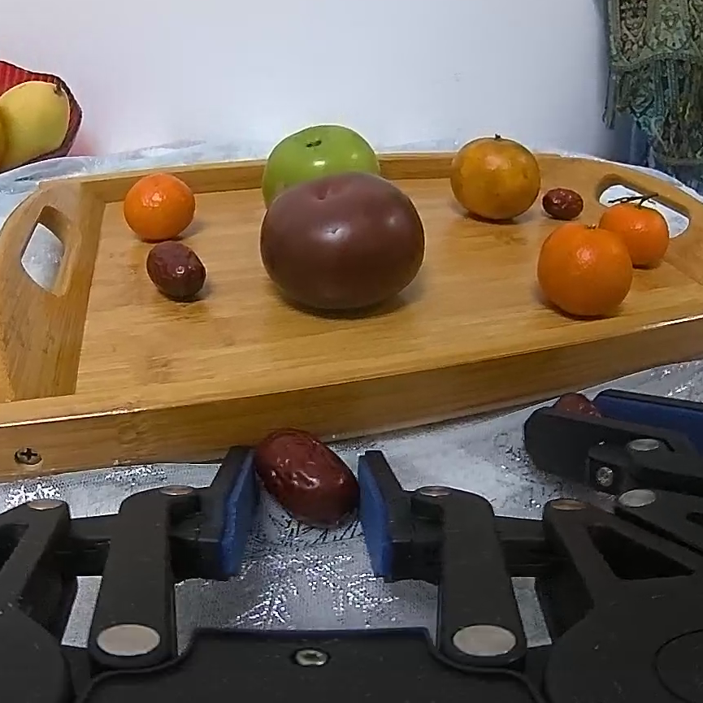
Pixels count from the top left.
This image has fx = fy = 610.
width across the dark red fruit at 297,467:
1.9 cm.
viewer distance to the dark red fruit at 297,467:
14.9 cm.
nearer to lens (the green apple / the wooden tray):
The wooden tray.
